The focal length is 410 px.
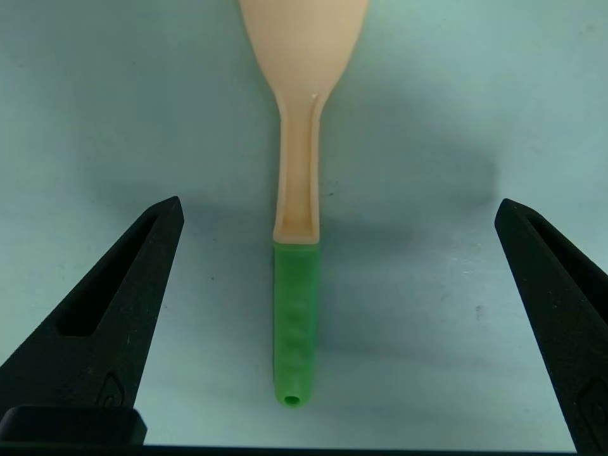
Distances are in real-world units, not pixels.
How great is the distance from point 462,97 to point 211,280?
0.336 feet

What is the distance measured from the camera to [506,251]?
0.11m

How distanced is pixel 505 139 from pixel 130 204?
123 millimetres

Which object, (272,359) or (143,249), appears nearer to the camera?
(143,249)

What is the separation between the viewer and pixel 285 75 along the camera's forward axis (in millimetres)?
110

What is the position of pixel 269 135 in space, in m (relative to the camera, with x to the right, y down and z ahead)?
(-0.011, -0.029, 0.128)

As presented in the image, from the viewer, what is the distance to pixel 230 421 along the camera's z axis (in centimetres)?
17.3

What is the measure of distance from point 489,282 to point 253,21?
113 millimetres

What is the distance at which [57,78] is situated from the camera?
124 millimetres

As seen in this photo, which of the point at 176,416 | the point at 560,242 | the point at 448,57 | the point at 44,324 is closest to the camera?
the point at 44,324

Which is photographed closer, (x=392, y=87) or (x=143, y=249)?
(x=143, y=249)

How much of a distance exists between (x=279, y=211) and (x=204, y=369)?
0.254ft

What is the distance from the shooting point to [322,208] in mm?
136

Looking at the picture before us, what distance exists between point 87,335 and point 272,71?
7.8 centimetres

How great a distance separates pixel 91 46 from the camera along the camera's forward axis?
121 mm

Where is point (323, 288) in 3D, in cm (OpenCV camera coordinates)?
(0.7, 2.2, 14.7)

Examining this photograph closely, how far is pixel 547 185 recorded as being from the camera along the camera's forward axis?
0.428ft

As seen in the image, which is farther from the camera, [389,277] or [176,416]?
[176,416]

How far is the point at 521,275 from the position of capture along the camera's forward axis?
0.10 m

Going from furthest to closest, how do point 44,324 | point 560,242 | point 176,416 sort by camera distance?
1. point 176,416
2. point 560,242
3. point 44,324

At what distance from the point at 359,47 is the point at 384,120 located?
0.073 feet

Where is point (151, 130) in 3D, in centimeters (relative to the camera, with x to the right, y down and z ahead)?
(-4.8, -3.1, 12.9)

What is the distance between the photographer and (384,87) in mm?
122
